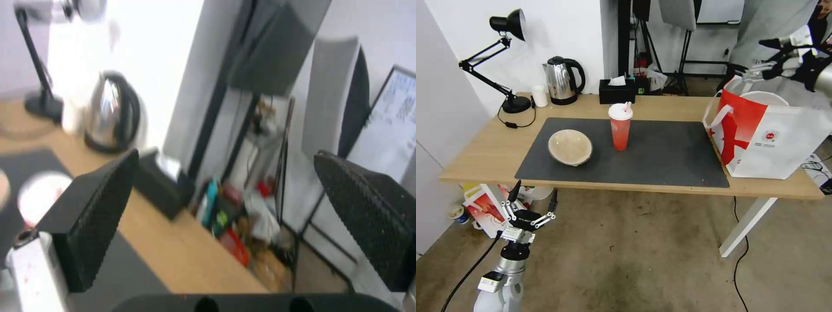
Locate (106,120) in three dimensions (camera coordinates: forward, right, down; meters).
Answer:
(0.795, -0.391, -0.099)

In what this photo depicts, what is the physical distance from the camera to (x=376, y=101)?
1922 millimetres

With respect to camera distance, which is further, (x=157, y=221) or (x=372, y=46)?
(x=372, y=46)

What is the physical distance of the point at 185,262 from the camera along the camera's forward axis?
2.129 feet

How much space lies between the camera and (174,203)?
713 mm

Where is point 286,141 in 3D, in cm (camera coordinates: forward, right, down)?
(249.6, 91.8, -12.4)

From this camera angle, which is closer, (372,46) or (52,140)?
(52,140)

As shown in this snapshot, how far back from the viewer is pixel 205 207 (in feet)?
3.472

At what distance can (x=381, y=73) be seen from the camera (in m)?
2.128

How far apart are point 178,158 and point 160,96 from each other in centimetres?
23.4

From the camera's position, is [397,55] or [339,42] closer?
[339,42]

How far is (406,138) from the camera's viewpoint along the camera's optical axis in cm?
183.5

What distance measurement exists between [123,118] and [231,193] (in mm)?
738

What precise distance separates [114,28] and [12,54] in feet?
2.074

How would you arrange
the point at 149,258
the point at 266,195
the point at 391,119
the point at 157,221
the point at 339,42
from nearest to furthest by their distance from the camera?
the point at 149,258, the point at 157,221, the point at 339,42, the point at 391,119, the point at 266,195

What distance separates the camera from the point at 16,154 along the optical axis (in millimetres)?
645

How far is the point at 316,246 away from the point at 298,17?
2.602m

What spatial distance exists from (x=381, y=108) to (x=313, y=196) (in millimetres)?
1248

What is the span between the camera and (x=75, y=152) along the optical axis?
0.779 meters

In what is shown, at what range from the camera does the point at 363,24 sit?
2.197 metres

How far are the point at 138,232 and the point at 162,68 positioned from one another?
0.451 metres

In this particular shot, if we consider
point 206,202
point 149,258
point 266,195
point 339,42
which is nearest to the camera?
point 149,258

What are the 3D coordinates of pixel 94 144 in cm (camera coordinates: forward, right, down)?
(81.7, -45.1, -3.2)
